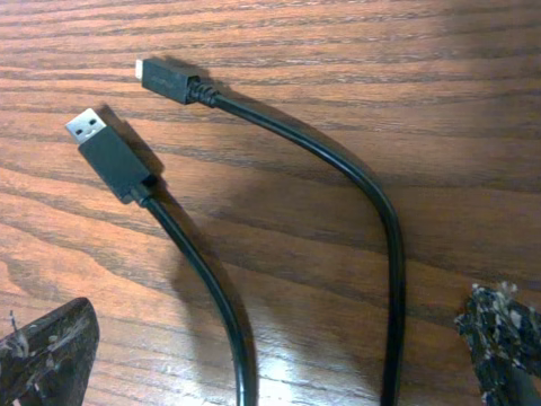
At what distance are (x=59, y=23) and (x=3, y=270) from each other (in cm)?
10.7

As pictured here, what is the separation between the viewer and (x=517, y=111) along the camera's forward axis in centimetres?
10.0

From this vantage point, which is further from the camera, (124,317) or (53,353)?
(124,317)

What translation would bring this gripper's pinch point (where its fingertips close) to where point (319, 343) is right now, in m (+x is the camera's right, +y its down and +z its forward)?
(0.015, 0.007, 0.014)

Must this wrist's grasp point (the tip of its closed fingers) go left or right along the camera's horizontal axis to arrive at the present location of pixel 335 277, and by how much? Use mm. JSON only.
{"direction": "right", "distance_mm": 20}

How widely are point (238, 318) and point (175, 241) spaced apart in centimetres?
3.3

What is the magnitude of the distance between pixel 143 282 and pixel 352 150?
0.084 metres

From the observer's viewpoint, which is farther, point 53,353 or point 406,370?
point 406,370

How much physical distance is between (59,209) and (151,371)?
73 millimetres

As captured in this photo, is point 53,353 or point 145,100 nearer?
point 53,353

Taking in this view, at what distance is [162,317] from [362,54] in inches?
4.28

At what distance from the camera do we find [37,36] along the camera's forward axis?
0.160 m

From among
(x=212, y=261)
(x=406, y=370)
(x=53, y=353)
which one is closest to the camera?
(x=53, y=353)

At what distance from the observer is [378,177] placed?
4.30 inches

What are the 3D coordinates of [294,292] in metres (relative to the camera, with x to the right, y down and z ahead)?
(0.007, 0.027, 0.112)

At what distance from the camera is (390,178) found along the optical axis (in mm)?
108

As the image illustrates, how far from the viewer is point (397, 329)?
10.1 cm

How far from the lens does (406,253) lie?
0.104 meters

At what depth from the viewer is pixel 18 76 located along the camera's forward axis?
16.0 cm

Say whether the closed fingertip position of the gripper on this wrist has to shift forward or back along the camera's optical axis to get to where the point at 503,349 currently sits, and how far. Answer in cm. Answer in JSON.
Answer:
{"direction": "back", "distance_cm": 1.7}

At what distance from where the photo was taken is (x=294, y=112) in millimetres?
120

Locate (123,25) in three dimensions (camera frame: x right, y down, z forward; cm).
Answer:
(-5.9, -7.2, 14.6)

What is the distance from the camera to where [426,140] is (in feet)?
0.349

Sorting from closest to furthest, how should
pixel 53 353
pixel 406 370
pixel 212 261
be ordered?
pixel 53 353, pixel 406 370, pixel 212 261

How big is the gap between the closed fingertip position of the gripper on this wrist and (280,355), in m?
0.021

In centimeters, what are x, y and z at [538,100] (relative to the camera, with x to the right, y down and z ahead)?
(7.3, -2.8, 9.9)
